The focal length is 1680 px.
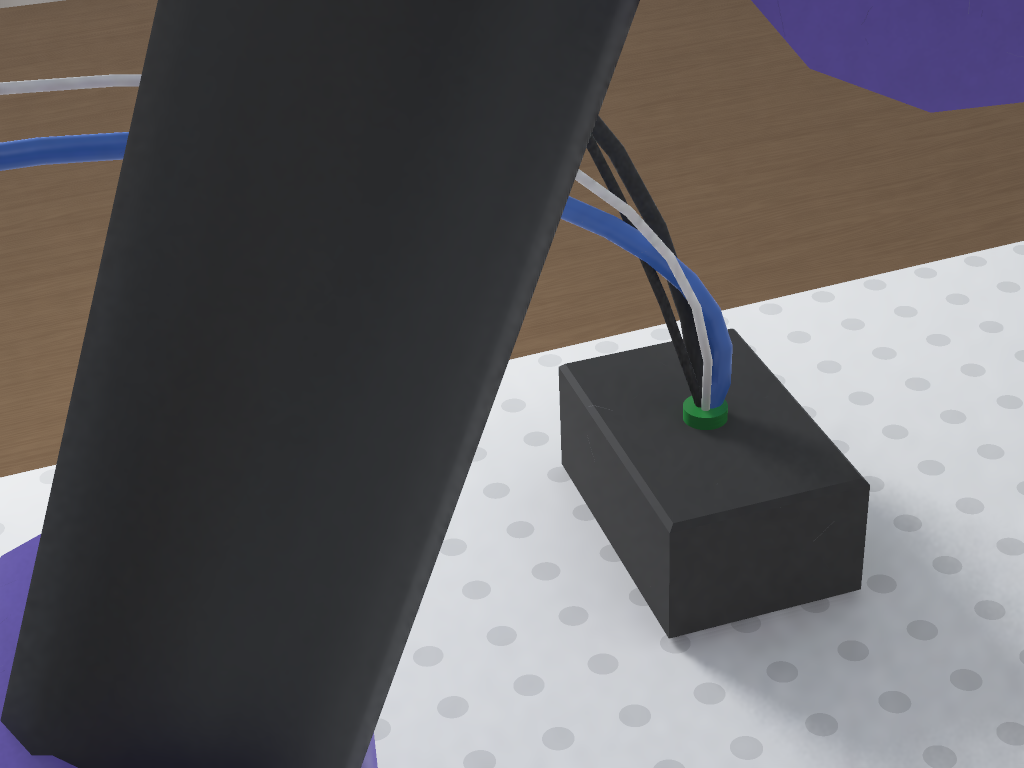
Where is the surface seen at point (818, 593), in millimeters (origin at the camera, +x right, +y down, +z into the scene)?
(103, 71, 567)

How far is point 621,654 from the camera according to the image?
0.553m

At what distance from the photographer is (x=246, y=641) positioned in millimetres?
261

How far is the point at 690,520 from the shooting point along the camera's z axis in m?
0.534

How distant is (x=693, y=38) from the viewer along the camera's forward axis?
2.703 metres

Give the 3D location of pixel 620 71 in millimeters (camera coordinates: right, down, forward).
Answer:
(168, -483, 2601)

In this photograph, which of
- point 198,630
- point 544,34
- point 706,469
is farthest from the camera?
point 706,469

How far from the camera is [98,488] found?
0.258 metres

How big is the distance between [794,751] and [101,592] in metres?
0.302

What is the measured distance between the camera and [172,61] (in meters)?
0.230

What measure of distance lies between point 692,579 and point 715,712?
0.143ft

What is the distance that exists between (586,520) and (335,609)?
0.356m

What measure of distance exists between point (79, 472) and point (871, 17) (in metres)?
0.137

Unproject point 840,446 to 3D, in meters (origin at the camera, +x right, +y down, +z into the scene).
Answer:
(0.126, 0.024, 0.647)

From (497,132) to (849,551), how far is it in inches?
14.47

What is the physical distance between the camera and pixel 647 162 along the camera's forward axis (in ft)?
7.628

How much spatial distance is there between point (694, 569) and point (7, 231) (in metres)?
1.859

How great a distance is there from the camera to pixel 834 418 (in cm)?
66.3

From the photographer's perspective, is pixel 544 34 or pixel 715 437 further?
pixel 715 437

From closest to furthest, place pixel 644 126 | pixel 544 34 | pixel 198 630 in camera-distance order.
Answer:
1. pixel 544 34
2. pixel 198 630
3. pixel 644 126

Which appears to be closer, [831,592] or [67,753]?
[67,753]

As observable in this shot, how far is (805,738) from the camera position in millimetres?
518

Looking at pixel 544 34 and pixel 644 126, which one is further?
pixel 644 126
